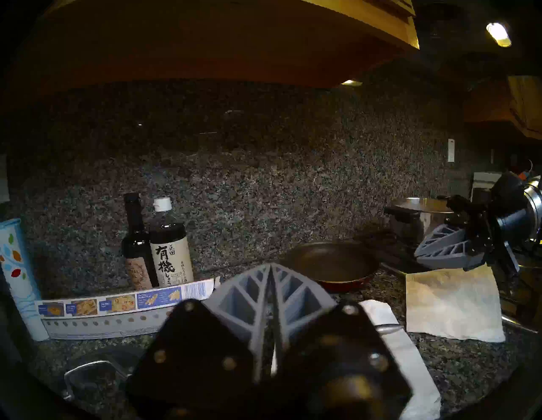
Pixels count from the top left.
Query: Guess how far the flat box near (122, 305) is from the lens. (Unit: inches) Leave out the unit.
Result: 10.9
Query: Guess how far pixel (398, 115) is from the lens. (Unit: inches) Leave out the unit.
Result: 26.6
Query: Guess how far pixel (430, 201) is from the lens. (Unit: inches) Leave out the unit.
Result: 21.8
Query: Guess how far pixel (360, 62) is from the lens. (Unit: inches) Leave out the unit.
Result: 15.5
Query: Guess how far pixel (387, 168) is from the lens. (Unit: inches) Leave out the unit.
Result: 27.4
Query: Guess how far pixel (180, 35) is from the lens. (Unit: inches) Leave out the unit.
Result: 10.7
